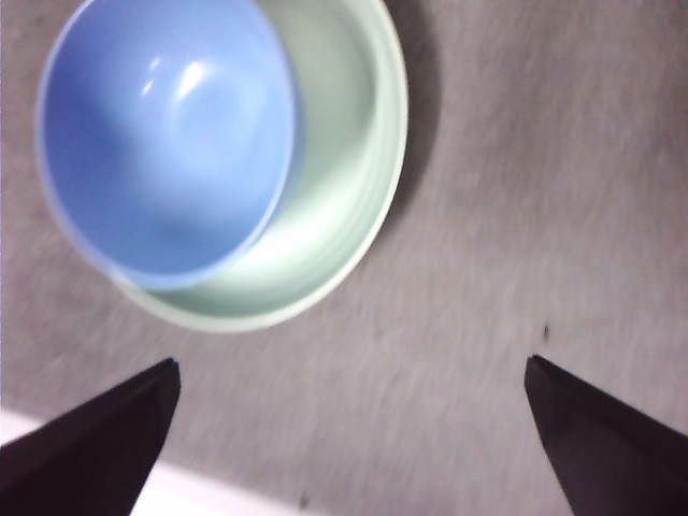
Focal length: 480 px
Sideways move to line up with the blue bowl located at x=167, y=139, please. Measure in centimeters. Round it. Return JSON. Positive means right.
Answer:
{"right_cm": -11}
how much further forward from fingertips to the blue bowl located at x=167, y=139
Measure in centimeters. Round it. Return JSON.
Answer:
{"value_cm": 18}
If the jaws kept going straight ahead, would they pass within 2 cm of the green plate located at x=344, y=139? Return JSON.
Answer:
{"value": false}
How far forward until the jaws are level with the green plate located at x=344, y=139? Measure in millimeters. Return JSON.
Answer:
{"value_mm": 156}
